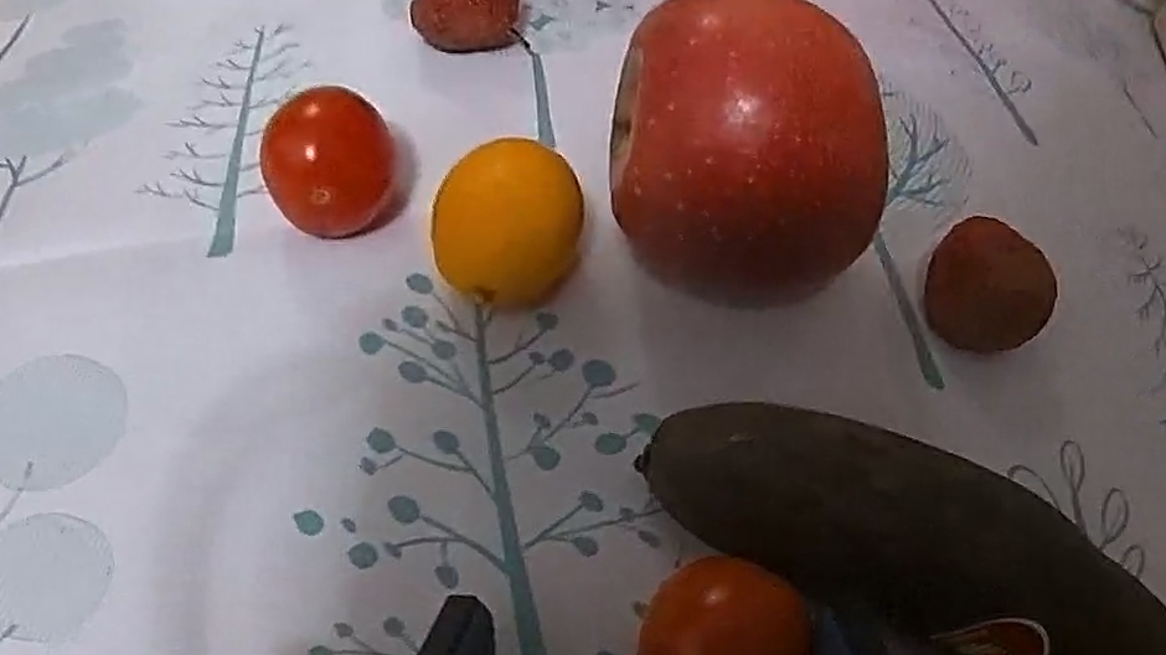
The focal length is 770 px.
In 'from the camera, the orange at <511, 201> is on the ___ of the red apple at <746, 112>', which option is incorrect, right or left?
right
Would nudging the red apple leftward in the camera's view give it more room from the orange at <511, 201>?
no
